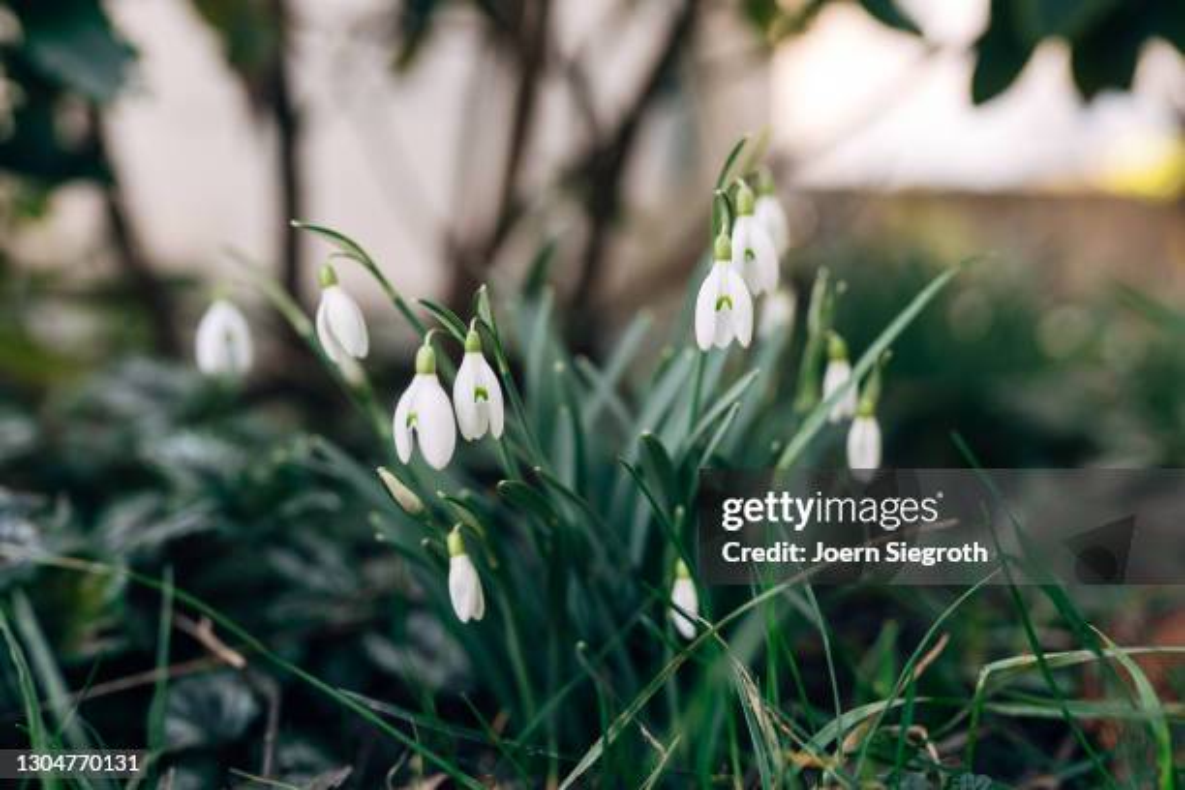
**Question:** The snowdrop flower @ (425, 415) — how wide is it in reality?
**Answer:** 0.5 in.

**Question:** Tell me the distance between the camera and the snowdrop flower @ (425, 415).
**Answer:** 13.2 in.

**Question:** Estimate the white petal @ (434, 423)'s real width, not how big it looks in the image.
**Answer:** 0.3 in.

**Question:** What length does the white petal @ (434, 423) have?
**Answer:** 0.8 in.

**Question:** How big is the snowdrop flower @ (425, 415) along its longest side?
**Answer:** 1.0 in.

